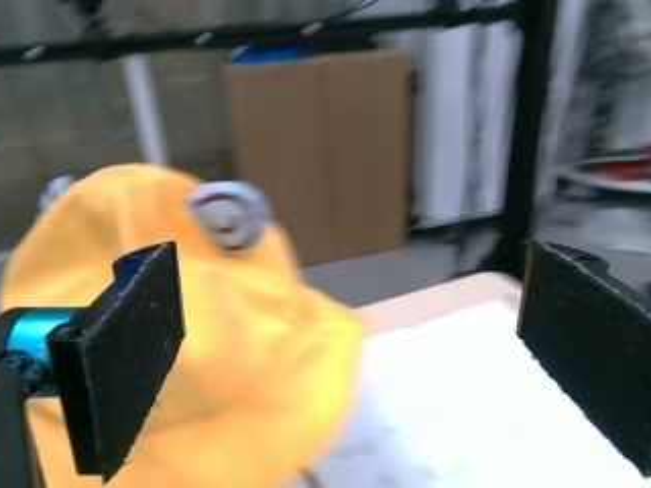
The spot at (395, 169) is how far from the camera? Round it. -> It's about 203 cm away.
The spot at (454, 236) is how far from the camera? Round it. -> It's about 229 cm away.
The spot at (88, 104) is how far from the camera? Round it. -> It's about 206 cm away.
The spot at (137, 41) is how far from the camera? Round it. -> It's about 87 cm away.
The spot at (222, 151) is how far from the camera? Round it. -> It's about 225 cm away.
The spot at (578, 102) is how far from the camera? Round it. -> It's about 262 cm away.
